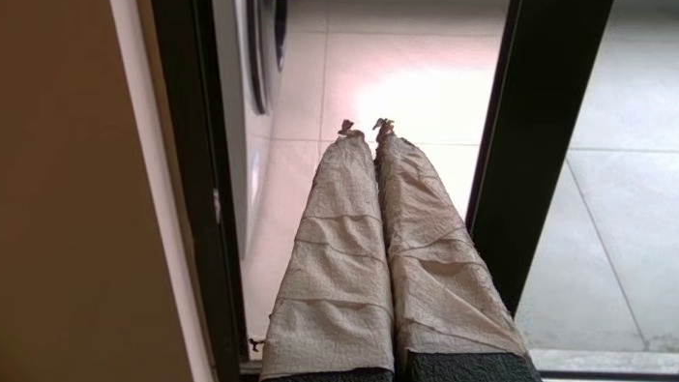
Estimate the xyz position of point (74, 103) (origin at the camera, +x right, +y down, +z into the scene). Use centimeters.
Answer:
(-26.4, -8.7, 61.7)

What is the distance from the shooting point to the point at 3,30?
56.6 centimetres

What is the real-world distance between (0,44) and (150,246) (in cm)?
28.6

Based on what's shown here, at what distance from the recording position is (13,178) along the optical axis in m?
0.704

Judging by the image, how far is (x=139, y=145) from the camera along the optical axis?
64.8cm

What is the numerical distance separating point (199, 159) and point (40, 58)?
243 mm

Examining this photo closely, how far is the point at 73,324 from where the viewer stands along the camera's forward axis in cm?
90.4

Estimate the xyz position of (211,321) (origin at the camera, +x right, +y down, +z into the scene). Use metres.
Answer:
(-0.212, 0.216, 1.032)

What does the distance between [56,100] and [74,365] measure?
21.10 inches

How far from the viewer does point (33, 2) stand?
0.542 metres

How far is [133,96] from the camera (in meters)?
0.619

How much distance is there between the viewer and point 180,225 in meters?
0.858

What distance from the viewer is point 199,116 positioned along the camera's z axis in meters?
0.736

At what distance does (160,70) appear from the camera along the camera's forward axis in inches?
27.25

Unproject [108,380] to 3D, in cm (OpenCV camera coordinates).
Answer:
(-37.2, 30.5, 99.7)
